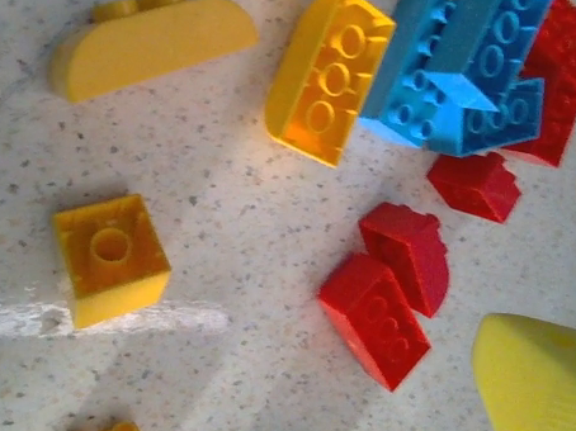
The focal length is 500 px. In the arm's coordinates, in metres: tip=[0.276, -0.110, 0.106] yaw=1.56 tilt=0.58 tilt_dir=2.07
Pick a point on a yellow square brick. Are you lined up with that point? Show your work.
Yellow square brick: at (109, 256)
Going straight down, the gripper lands at: (98, 209)
Offset right in the picture ≈ 0.001 m
Offset up in the picture ≈ -0.015 m
Picture right, in the arm's axes = (cos(yaw), sin(yaw)) = (cos(1.56), sin(1.56)) = (0.011, 1.000)
Picture up, in the arm's axes = (-sin(yaw), cos(yaw)) = (-1.000, 0.011)
Move = offset right · picture right + offset up · picture up = 0.001 · (0.011, 1.000) + (-0.015) · (-1.000, 0.011) = (0.015, 0.001) m
New position = tip + move = (0.276, -0.110) + (0.015, 0.001) = (0.291, -0.109) m
Length of the move = √(0.015² + 0.001²) = 0.015 m
Lined up (within 0.02 m)? 0.015 < 0.02, so yes
